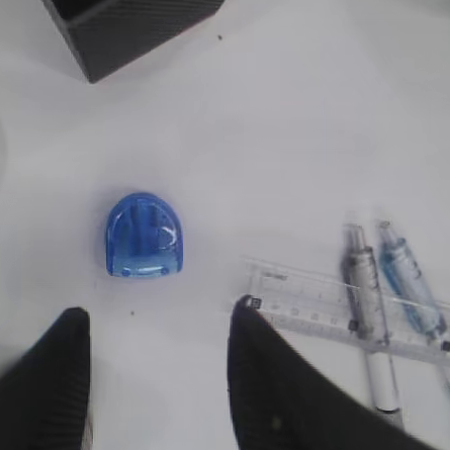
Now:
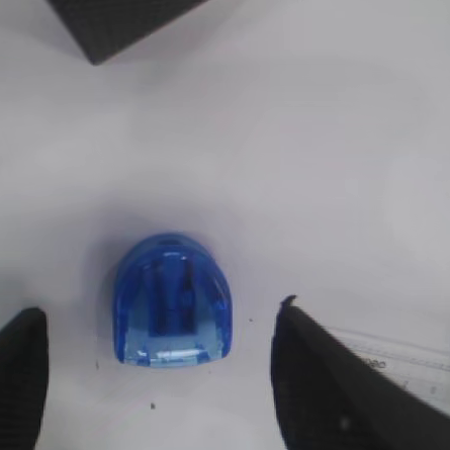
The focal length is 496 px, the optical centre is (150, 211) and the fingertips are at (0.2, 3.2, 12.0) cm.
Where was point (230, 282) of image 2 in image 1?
[182, 221]
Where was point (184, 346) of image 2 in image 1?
[152, 264]
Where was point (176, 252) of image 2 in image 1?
[145, 200]
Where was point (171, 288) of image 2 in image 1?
[142, 225]
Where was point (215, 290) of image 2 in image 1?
[172, 227]
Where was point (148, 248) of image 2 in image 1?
[127, 200]
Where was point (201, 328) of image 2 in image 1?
[163, 252]
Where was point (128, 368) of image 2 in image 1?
[115, 279]
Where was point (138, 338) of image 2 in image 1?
[121, 258]
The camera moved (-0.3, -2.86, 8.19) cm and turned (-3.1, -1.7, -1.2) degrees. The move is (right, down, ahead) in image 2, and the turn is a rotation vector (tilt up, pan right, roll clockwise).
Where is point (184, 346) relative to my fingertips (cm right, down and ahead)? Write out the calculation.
In image 1: (152, 264)
Lens distortion: small
Without the rotation = (152, 264) rotated by (3.1, 1.7, 1.2) degrees = (166, 237)
Disparity in y = 237 − 346 = -109 px
Pixels from centre = 237 − 211 = 26 px
Depth = (focal length × move down − pixels from centre × move ahead) / disparity = (496 × (-2.86) − 26 × 8.19) / (-109) = (-1418.56 − 212.94) / (-109) = -1631.5 / (-109) = 15.0 cm
Right of the camera = (x − centre x) × depth / focal length = (184 − 150) × 15.0 / 496 = 1.0 cm
Down from the camera = (y − centre y) × depth / focal length = (346 − 211) × 15.0 / 496 = 4.1 cm
Offset = (right, down, depth) − fingertips = (1.0, 4.1, 15.0) − (0.2, 3.2, 12.0) = (0.8, 0.9, 3.0) cm
Between the fingers? no
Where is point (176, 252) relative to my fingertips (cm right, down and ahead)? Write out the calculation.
In image 1: (145, 200)
Lens distortion: small
Without the rotation = (145, 200) rotated by (3.1, 1.7, 1.2) degrees = (160, 173)
Disparity in y = 173 − 252 = -79 px
Pixels from centre = 173 − 211 = -38 px
Depth = (focal length × move down − pixels from centre × move ahead) / disparity = (496 × (-2.86) − (-38) × 8.19) / (-79) = (-1418.56 − (-311.22)) / (-79) = -1107.34 / (-79) = 14.0 cm
Right of the camera = (x − centre x) × depth / focal length = (176 − 150) × 14.0 / 496 = 0.7 cm
Down from the camera = (y − centre y) × depth / focal length = (252 − 211) × 14.0 / 496 = 1.2 cm
Offset = (right, down, depth) − fingertips = (0.7, 1.2, 14.0) − (0.2, 3.2, 12.0) = (0.5, -2.0, 2.0) cm
Between the fingers? no
